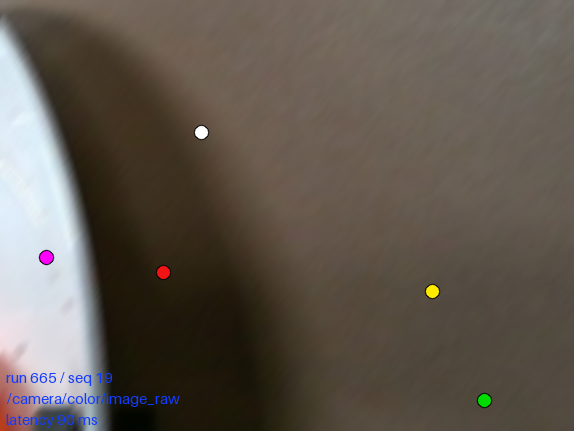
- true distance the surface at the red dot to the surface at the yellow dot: 63 mm
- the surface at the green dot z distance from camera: 134 mm
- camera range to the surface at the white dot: 171 mm
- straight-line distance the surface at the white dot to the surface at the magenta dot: 51 mm
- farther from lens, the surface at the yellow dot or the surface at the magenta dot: The surface at the magenta dot
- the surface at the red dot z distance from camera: 178 mm
